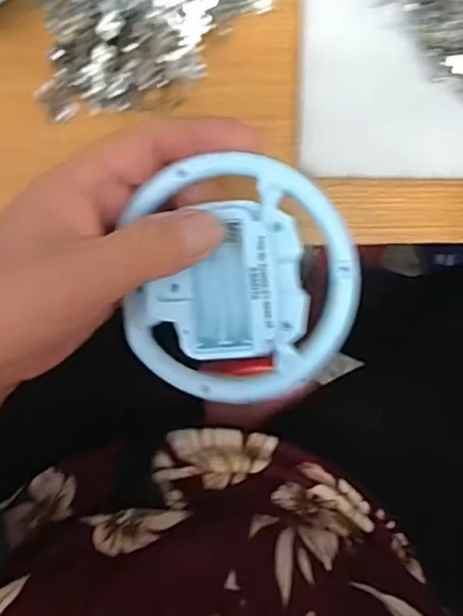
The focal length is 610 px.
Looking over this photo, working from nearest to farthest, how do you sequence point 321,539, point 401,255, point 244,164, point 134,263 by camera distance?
point 134,263 < point 244,164 < point 321,539 < point 401,255

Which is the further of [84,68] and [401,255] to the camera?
[401,255]

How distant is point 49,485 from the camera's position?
1.283 ft

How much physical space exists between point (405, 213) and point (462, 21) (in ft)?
0.323

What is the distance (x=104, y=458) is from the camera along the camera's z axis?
15.60 inches

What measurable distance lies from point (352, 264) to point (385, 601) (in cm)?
18.8

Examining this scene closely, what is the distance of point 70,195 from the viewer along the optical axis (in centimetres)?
23.8

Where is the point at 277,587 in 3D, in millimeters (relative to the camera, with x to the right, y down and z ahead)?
(21, 131, 297)

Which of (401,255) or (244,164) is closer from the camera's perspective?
(244,164)

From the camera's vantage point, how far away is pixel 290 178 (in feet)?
0.815

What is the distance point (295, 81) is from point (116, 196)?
0.404 feet

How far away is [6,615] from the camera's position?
27.0 centimetres

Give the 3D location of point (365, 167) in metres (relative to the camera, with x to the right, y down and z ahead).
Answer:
(0.071, -0.075, 0.321)

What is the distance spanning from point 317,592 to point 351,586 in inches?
1.38

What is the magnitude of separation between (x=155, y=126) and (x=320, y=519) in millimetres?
266

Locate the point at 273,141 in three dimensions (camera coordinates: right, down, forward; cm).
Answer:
(2.2, -8.7, 31.6)

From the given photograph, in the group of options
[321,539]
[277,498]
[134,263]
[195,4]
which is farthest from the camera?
[277,498]

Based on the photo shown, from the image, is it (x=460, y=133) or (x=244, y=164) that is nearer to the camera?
(x=244, y=164)

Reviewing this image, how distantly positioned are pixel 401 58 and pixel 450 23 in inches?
1.10

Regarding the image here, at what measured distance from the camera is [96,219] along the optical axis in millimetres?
244

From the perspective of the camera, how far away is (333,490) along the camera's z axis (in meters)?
0.402

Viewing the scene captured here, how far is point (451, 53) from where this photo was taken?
303mm

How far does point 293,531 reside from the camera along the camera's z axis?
0.339 meters
